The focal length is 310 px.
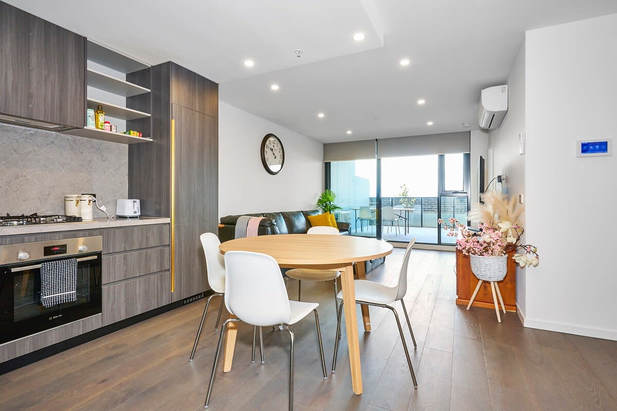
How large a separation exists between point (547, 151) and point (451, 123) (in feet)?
11.3

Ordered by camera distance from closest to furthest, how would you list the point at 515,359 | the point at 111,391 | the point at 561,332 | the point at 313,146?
the point at 111,391, the point at 515,359, the point at 561,332, the point at 313,146

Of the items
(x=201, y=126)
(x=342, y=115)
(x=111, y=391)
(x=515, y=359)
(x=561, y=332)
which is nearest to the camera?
(x=111, y=391)

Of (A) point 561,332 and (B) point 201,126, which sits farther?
(B) point 201,126

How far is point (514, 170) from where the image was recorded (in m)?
3.14

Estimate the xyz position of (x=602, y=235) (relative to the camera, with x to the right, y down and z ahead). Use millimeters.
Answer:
(2309, 232, 2414)

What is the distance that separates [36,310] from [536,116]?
160 inches

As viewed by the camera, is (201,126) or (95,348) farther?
(201,126)

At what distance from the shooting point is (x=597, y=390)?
1.74m

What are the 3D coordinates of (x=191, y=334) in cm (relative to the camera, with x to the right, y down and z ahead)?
(-95, 104, 248)

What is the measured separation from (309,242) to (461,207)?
5.51 meters

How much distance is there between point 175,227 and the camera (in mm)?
3076

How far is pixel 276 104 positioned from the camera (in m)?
4.64

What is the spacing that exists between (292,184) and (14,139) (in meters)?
4.43

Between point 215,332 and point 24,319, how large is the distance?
1.24 metres

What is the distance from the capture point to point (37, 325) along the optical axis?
6.77 ft

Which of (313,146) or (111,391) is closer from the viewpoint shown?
(111,391)

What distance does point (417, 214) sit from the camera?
23.7 ft

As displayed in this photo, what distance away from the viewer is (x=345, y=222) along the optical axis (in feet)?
23.4

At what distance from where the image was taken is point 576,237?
2486 millimetres

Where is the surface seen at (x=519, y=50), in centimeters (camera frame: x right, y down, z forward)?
(203, -150, 297)

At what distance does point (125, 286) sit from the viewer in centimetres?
260

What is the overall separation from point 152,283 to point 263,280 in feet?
6.08
